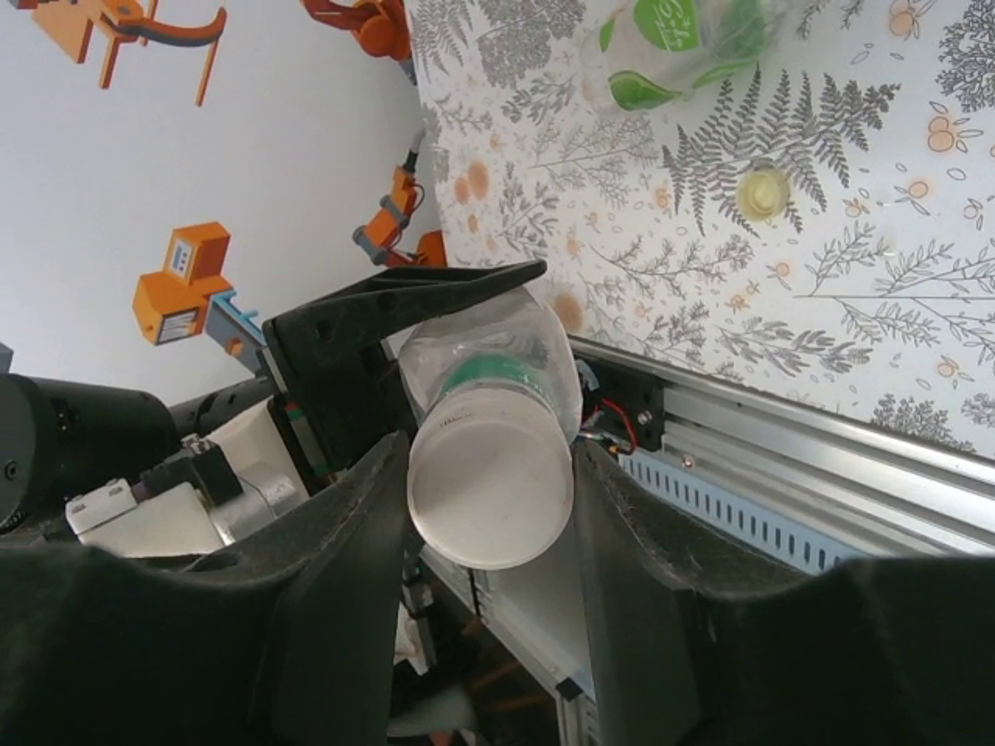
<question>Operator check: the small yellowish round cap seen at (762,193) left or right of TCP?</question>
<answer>right</answer>
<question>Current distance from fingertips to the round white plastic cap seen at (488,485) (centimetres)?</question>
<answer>1.6</answer>
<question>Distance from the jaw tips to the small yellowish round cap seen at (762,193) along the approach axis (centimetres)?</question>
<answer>25.2</answer>
